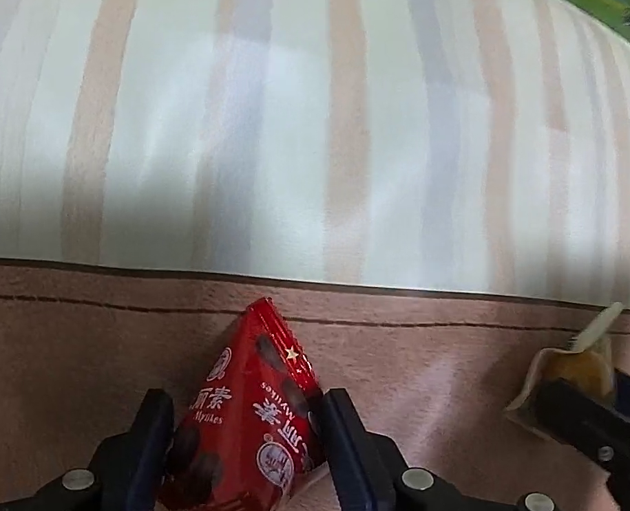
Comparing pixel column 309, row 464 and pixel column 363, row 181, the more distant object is pixel column 363, row 181.
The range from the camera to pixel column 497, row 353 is 5.9 inches.
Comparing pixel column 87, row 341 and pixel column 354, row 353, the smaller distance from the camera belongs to pixel column 87, row 341.
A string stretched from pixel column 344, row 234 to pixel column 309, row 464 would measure 2.7 inches.
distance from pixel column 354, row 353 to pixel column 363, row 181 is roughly 2.2 inches
